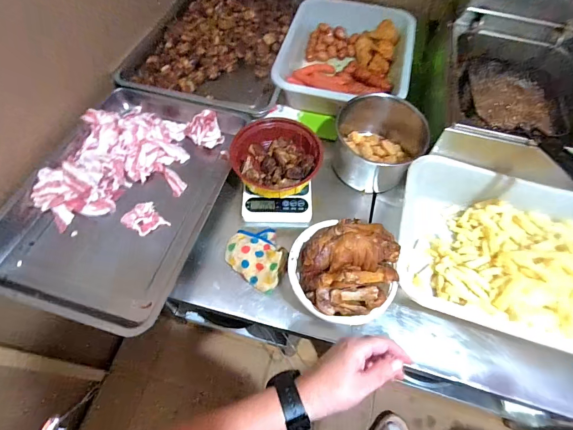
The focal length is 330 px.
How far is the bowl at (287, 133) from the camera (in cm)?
65.2
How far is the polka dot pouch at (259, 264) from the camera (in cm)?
58.0
